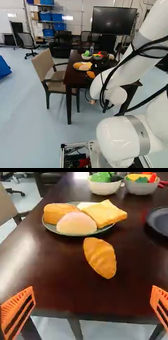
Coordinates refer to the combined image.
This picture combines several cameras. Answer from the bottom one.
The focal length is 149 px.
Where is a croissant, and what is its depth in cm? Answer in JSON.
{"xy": [100, 257], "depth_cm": 31.8}
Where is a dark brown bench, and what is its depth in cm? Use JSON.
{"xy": [155, 280], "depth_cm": 31.5}
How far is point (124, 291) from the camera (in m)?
0.296
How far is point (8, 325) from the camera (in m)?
0.126
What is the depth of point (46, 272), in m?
0.335
